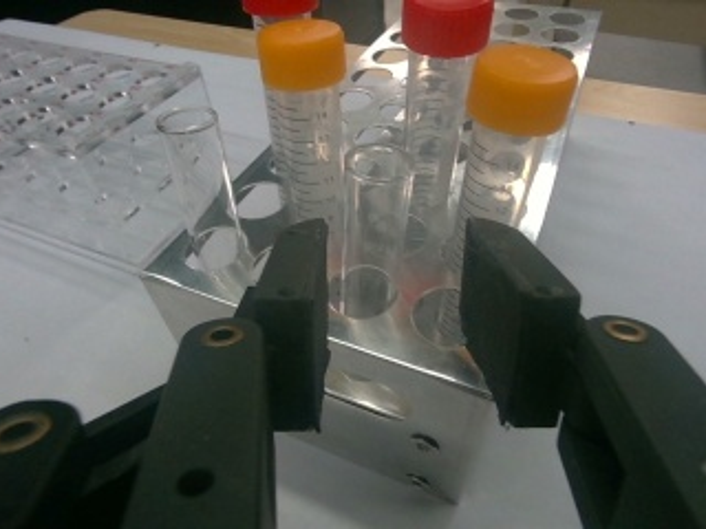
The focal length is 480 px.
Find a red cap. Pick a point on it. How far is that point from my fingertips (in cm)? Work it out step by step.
Where the fingertips would meet: at (399, 301), depth: about 11.2 cm
Red cap: at (444, 25), depth: about 10.5 cm
Forward = object depth - fingertip depth = 10.5 - 11.2 = -0.7 cm
Right of the fingertips: about 0.9 cm
Down from the fingertips: about -6.1 cm
Distance = sqrt(forward^2 + right^2 + down^2) = sqrt((-0.7)^2 + 0.9^2 + (-6.1)^2) = 6.2 cm
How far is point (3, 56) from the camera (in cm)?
25.7
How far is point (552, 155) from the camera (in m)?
0.167
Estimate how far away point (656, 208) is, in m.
0.255
